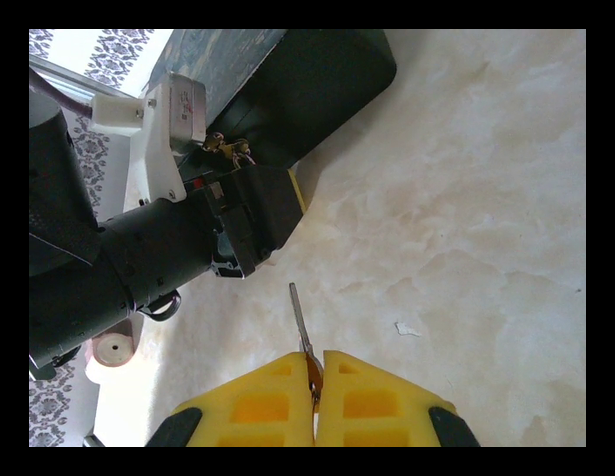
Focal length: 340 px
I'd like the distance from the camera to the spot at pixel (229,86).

0.231 m

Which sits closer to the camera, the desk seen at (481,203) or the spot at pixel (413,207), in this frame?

The desk seen at (481,203)

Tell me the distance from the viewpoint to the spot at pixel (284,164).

0.303 m

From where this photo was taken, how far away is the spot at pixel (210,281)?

0.388 m

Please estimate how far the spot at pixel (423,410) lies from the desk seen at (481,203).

0.147 m

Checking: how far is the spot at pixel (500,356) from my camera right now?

0.163 m

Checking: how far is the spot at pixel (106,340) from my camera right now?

0.521 m

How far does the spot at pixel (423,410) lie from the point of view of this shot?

0.063 m

